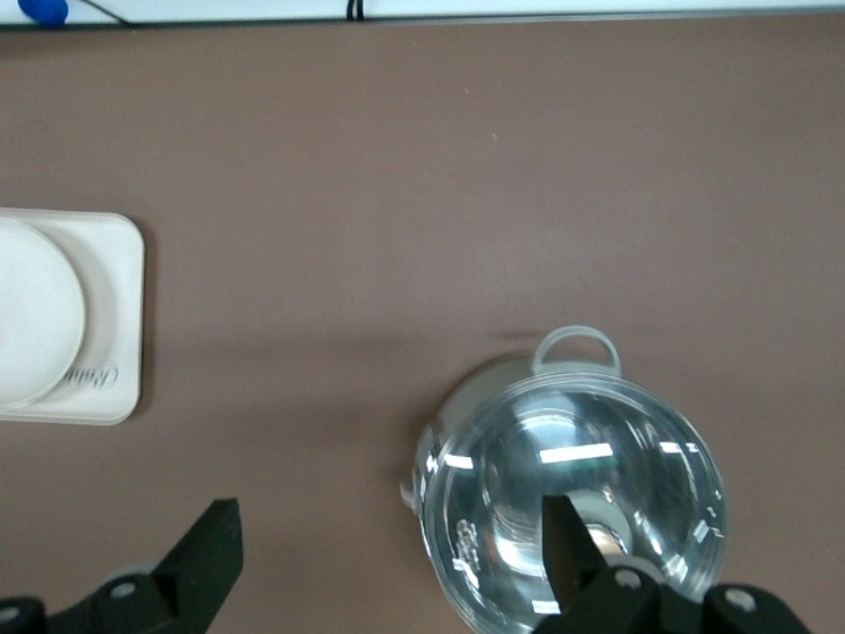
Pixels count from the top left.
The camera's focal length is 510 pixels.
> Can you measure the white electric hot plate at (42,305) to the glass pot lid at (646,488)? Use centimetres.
62.7
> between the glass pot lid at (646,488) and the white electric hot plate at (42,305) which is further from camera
white electric hot plate
